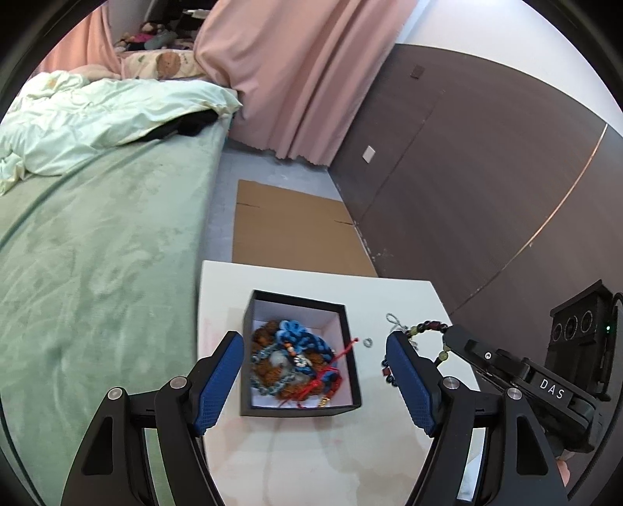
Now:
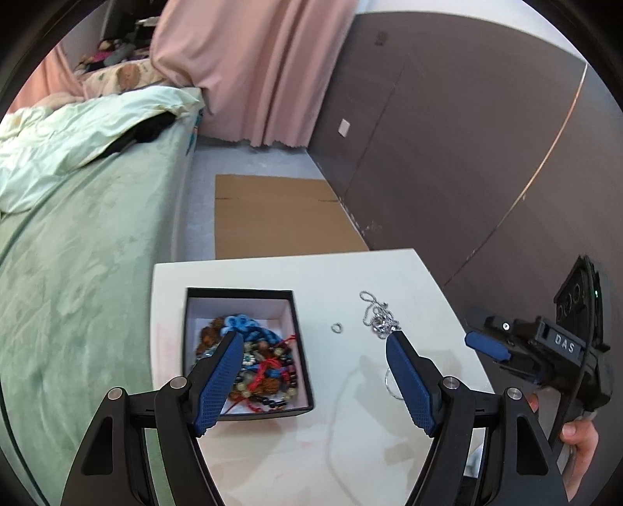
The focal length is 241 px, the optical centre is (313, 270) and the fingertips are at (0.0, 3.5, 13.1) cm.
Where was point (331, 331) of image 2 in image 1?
[363, 344]
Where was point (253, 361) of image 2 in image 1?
[305, 363]
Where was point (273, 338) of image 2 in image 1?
[321, 345]
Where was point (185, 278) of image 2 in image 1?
[237, 279]
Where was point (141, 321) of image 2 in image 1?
[185, 314]
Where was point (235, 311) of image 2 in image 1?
[289, 317]
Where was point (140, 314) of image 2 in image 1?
[185, 307]
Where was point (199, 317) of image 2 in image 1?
[257, 319]
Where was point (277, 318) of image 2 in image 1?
[320, 328]
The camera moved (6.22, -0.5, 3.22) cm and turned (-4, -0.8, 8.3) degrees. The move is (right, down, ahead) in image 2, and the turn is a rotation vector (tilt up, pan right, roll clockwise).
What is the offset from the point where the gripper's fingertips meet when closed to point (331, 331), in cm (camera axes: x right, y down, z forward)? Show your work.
Same point in image 1: (363, 344)
Lens distortion: too large to triangulate
Depth by eye ≈ 28.3 cm
Right of the camera = (x - centre x) * depth / focal length = (331 - 313) * 28.3 / 241 = 2.1 cm
Down from the camera = (y - centre y) * depth / focal length = (331 - 270) * 28.3 / 241 = 7.2 cm
From the fingertips = (right, down, depth) - fingertips = (2.1, 7.2, 28.3) - (0.0, 3.5, 13.1) = (2.1, 3.7, 15.2) cm
Is that point where the fingertips would close? no
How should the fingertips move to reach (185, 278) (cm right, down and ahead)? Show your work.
Same point in image 1: (237, 279)
Lens distortion: too large to triangulate
Depth by eye ≈ 26.5 cm
Right of the camera ≈ -15.7 cm
Down from the camera ≈ 1.0 cm
From the fingertips = (right, down, depth) - fingertips = (-15.7, 1.0, 26.5) - (0.0, 3.5, 13.1) = (-15.7, -2.5, 13.4) cm
Is that point where the fingertips would close? no
